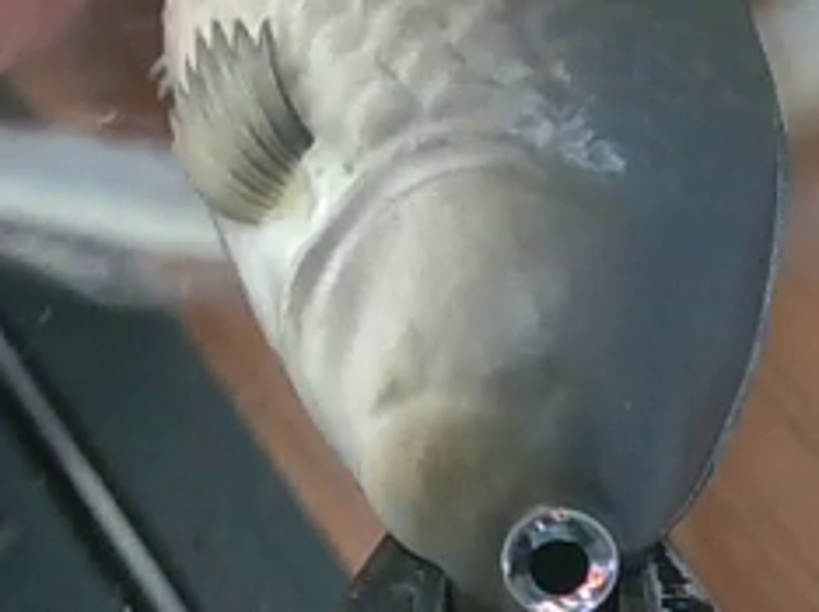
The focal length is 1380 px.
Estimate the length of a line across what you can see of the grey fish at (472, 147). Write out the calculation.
Real span ~ 5.7 cm
Edges: (236, 259), (750, 18)
Span in the image = sqrt((750 - 236)**2 + (259 - 18)**2) = 568 px
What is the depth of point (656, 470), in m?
0.122
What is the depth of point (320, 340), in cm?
12.7
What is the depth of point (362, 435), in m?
0.123
